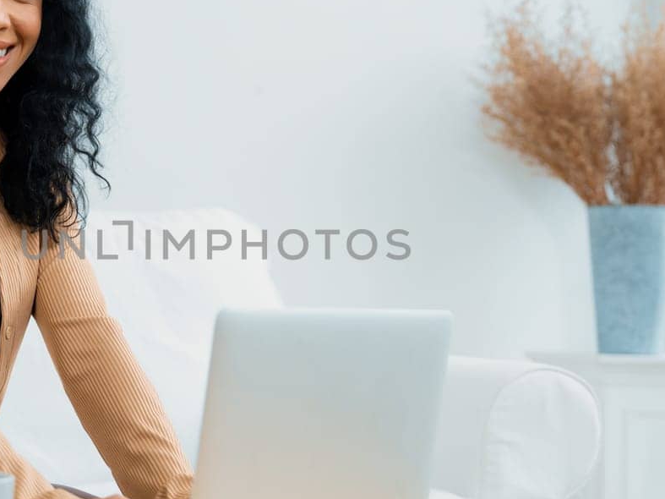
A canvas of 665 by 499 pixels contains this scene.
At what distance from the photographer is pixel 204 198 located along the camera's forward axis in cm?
283

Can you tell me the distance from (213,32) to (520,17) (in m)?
0.80

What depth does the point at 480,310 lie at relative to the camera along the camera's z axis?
3.18 metres

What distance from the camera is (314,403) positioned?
3.11ft

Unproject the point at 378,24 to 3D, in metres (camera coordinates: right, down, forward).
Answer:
(0.11, -0.52, 3.05)

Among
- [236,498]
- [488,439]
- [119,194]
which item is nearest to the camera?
[236,498]

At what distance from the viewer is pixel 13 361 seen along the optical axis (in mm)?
1503

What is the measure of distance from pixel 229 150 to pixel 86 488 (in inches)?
42.6

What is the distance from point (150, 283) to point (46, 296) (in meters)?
0.76

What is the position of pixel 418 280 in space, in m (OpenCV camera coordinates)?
(0.20, 0.07, 3.10)

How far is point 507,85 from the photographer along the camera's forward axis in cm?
306

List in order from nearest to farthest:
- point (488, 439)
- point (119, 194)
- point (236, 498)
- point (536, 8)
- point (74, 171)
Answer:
point (236, 498) → point (74, 171) → point (488, 439) → point (119, 194) → point (536, 8)

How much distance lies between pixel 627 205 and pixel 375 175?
0.57 meters

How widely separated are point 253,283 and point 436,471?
50 cm

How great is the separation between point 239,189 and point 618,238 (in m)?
0.86

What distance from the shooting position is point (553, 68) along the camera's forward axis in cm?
300

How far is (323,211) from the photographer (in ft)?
9.75

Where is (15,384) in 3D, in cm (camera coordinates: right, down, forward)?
(-50, 22, 205)

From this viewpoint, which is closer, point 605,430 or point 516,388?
point 516,388

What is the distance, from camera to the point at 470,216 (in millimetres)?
3172

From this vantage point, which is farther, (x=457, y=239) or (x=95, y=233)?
(x=457, y=239)

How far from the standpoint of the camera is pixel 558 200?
3.31 meters

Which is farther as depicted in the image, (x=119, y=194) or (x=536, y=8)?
(x=536, y=8)
